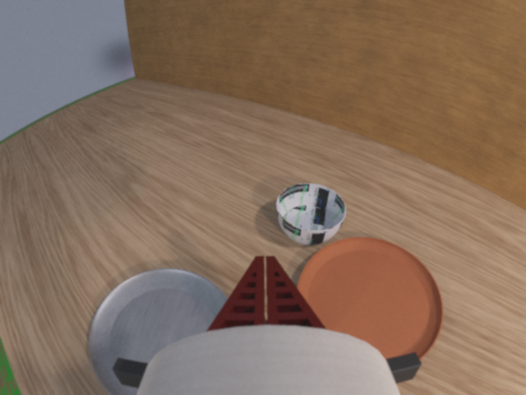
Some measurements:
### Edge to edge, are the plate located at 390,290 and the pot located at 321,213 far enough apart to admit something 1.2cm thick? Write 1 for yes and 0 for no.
0

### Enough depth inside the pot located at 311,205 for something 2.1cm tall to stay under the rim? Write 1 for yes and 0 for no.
1

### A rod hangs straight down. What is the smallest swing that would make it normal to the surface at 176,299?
around 0°

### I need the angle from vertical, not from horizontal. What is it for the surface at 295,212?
around 89°

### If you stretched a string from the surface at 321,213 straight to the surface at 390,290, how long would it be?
around 16.9cm

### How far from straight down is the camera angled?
around 49°

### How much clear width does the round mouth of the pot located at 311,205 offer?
around 10.2cm

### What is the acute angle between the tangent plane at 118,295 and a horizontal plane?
around 29°

